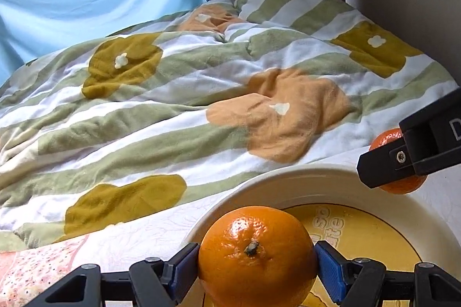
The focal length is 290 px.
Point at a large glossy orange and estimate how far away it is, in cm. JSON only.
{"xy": [257, 263], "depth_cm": 12.0}
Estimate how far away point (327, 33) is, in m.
0.78
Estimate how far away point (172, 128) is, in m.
0.55
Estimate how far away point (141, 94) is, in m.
0.64
